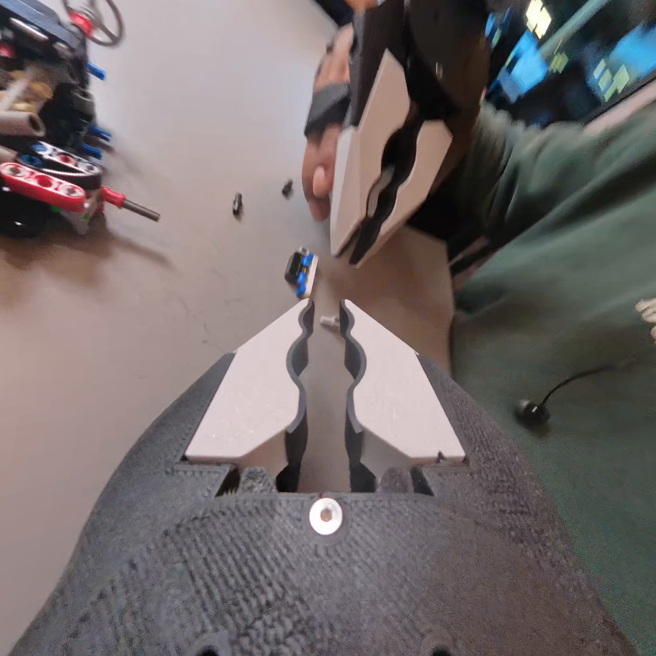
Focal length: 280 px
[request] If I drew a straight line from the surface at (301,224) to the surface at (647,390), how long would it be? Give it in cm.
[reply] 25.7 centimetres
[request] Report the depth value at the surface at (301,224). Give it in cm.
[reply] 22.5 centimetres
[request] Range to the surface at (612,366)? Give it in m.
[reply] 0.186 metres
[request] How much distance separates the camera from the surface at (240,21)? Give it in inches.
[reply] 11.3 inches
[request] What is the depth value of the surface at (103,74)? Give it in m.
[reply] 0.146 metres
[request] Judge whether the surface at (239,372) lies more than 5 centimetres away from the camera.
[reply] yep
